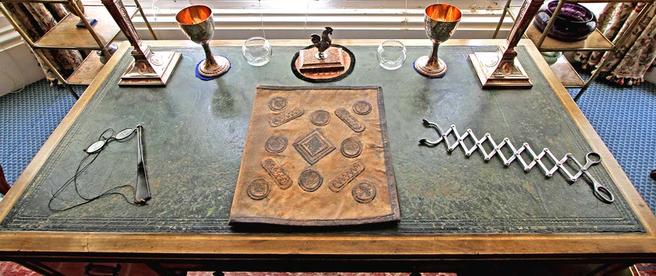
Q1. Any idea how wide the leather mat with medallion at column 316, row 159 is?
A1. 29.7 cm

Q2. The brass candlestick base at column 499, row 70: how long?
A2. 16.1 cm

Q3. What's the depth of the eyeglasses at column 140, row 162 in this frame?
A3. 73.5 cm

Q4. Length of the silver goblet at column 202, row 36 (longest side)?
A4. 18.5 cm

